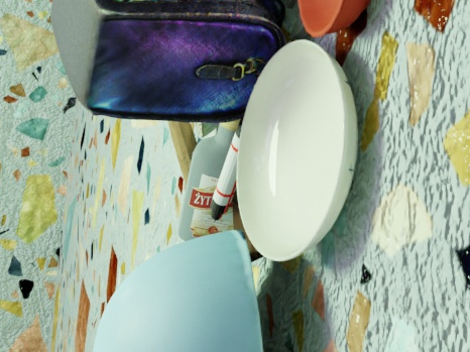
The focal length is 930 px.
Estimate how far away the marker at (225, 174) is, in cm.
91.2
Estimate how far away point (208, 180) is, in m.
0.944
